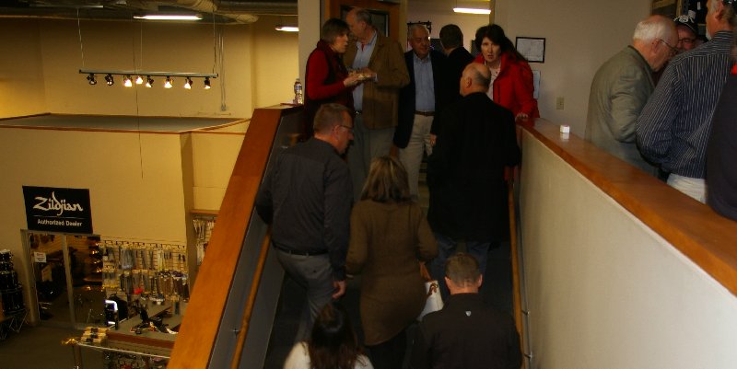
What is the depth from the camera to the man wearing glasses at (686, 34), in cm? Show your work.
Edges: (684, 14), (688, 50)
Physical span across the line of sight ~ 22.8 cm
Span in the image = sqrt((688 - 684)**2 + (50 - 14)**2) = 36 px
Focal length ~ 590 px
Distance from the camera = focal length * physical span / span in the image = 590 * 22.8 / 36 = 373.7 cm
